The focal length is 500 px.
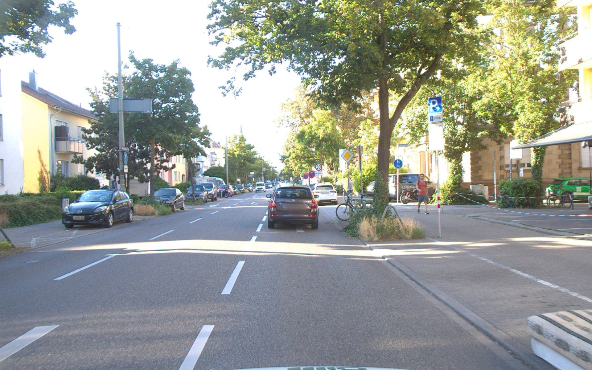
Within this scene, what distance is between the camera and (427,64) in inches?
601

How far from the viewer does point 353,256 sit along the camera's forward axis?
418 inches

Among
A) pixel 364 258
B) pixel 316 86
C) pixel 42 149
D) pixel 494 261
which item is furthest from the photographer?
pixel 42 149

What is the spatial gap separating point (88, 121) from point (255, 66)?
100 ft

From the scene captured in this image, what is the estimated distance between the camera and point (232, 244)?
482 inches

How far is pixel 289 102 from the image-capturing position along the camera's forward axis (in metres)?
63.2

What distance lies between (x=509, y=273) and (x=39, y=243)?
43.2 ft

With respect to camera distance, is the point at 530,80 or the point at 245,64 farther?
the point at 530,80

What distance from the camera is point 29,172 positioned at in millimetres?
39376

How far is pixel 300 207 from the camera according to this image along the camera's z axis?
15.9 metres

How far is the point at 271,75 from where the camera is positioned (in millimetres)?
15514

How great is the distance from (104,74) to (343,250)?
35626mm

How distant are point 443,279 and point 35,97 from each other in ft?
130

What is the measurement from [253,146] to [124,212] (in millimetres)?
58044

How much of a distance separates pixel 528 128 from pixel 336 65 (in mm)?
11543

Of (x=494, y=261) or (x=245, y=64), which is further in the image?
(x=245, y=64)

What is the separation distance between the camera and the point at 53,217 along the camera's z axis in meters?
23.8

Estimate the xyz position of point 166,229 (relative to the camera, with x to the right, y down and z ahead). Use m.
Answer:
(-4.73, 1.61, 17.54)

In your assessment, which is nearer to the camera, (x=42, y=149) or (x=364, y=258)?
(x=364, y=258)

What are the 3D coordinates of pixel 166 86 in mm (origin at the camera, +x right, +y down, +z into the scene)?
(-7576, -5132, 27968)

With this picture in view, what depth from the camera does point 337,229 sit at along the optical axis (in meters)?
16.9

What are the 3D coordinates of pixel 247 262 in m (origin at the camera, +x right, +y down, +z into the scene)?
(-1.03, 1.48, 9.61)

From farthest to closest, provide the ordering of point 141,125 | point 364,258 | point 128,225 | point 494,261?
point 141,125
point 128,225
point 364,258
point 494,261
